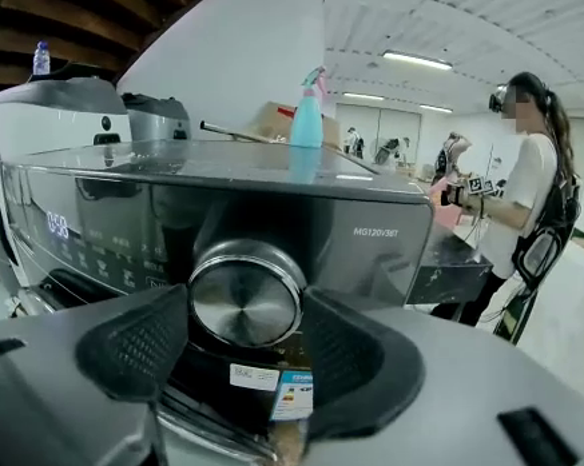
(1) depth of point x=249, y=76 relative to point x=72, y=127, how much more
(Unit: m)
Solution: The gap is 0.90m.
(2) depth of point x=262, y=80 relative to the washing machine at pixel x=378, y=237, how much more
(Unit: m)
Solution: The gap is 1.13m.
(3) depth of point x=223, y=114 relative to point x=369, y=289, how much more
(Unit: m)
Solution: The gap is 1.19m.
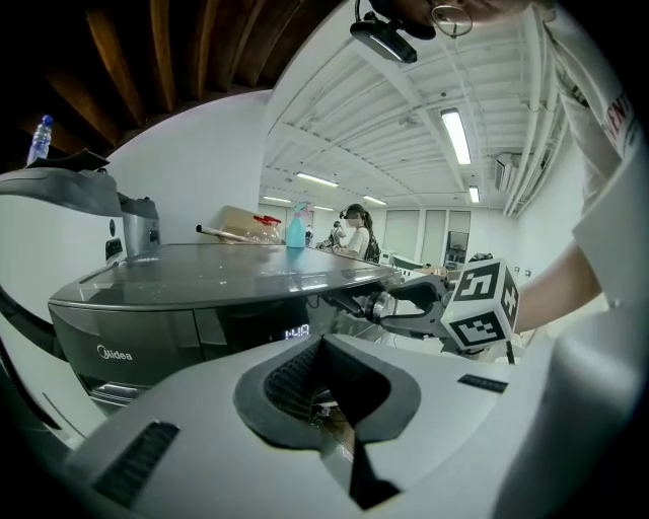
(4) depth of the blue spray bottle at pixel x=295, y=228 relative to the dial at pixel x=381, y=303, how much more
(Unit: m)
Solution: The gap is 0.37m.
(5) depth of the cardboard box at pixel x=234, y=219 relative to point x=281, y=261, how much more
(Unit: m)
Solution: The gap is 0.93m.
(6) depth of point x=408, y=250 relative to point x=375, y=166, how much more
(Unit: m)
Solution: The gap is 1.49m.
